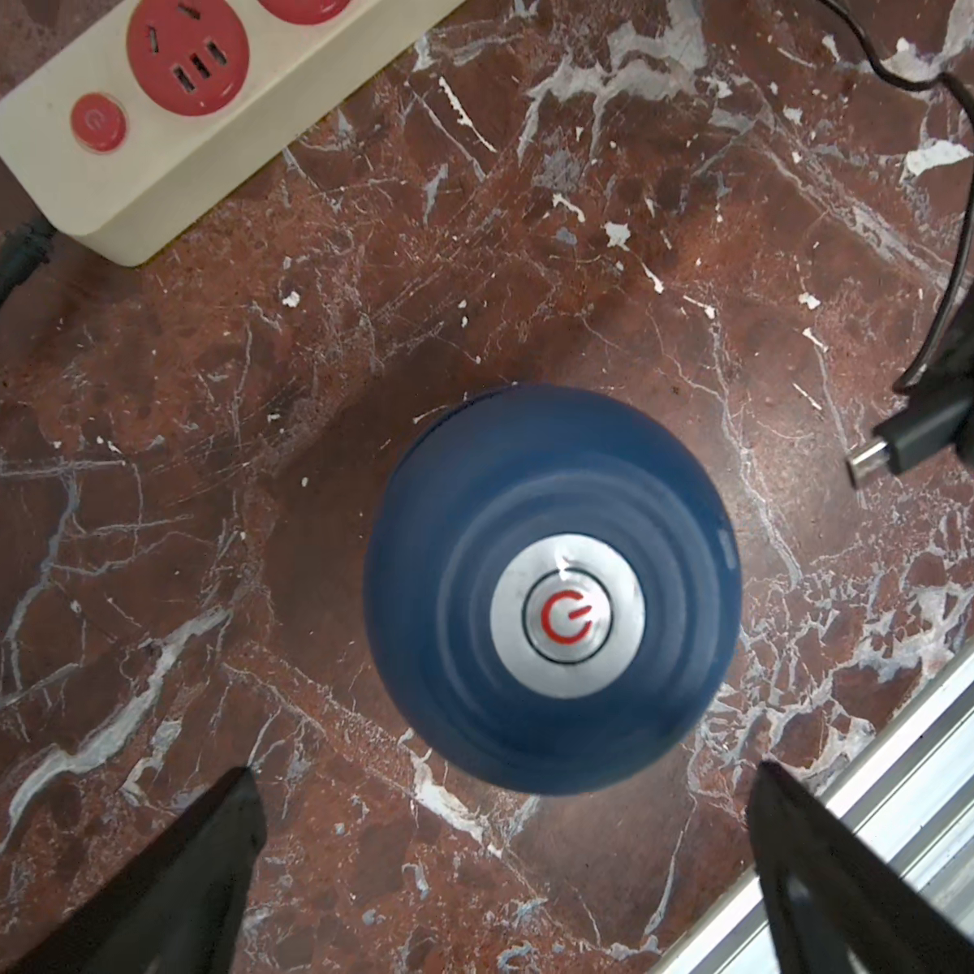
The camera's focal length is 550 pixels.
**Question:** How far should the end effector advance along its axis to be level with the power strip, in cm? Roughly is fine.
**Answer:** 14

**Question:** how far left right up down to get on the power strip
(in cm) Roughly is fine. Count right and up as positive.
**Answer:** (-10, 12)

